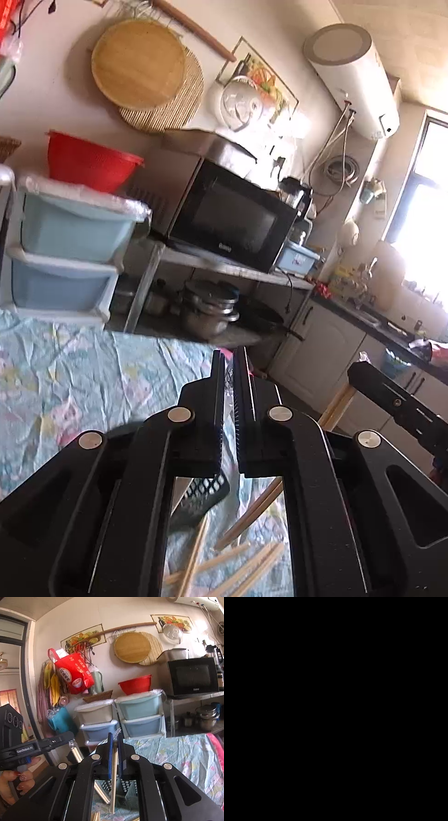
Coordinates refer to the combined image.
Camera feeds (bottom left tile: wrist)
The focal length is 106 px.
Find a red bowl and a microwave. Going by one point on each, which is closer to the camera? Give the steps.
Red bowl: pixel (135, 686), depth ≈ 74.0 cm
Microwave: pixel (192, 677), depth ≈ 56.3 cm
Depths: 56.3 < 74.0
Closer to the camera: microwave
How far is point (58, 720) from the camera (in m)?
1.00
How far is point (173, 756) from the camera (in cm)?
42.7
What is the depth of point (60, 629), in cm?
101.6
